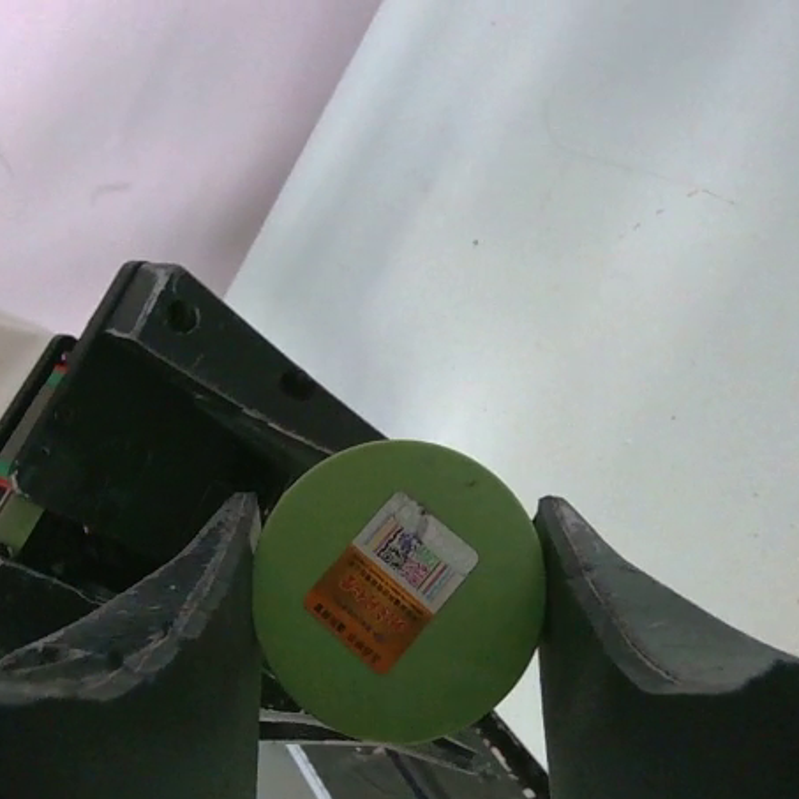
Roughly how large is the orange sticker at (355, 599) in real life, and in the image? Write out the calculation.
True size ≈ 1.7 cm
Edges: (325, 572), (408, 646)
Size in the image = √((408 − 325)² + (646 − 572)²) = 111 px
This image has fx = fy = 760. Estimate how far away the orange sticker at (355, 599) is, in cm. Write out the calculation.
Depth = focal length × true size / size in the image = 760 × 1.7 / 111 = 11.6 cm
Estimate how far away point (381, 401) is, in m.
0.55
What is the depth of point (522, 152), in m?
0.51
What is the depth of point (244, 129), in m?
0.68
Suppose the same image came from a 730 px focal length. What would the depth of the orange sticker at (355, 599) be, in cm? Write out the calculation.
Depth = focal length × true size / size in the image = 730 × 1.7 / 111 = 11.2 cm
